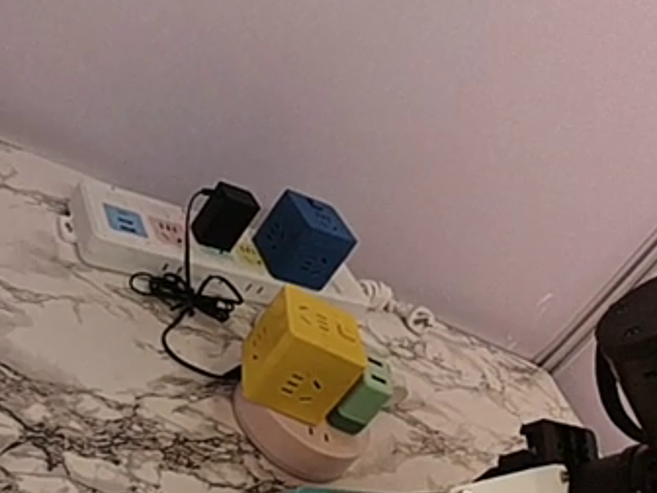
true distance the point at <333, 255> to the white power strip seen at <114, 218> - 194 millimeters
estimated depth of the green adapter seen at <358, 396> - 432 millimeters
the white power strip seen at <114, 218> depth from viewpoint - 489 millimeters
camera depth of the blue cube seen at <304, 237> - 558 millimeters
the yellow cube socket seen at <304, 349> or the black charger seen at <223, 214> in front - the yellow cube socket
front-most of the point at <319, 134>, the point at <327, 417> - the point at <327, 417>
sensor-to-point at <180, 407> distance - 411 millimeters
